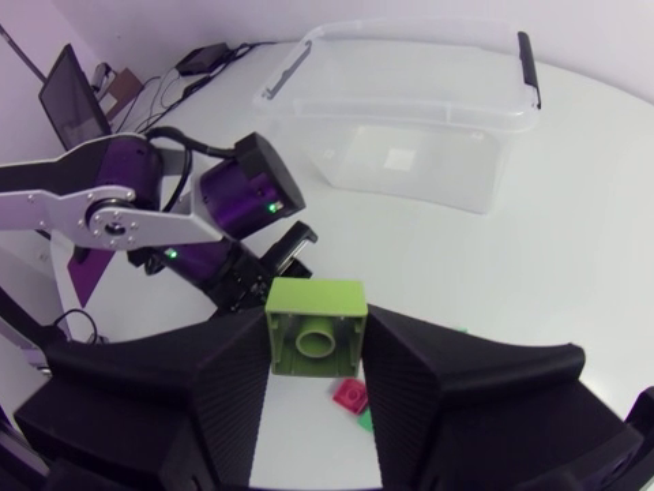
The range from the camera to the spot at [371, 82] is 39.8 centimeters.
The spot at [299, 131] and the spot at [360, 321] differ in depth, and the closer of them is the spot at [360, 321].
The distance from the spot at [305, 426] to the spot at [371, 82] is 45.1 centimeters.
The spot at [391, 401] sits 6.6 centimeters from the camera.
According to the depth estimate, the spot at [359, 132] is 47.6 centimeters from the camera.
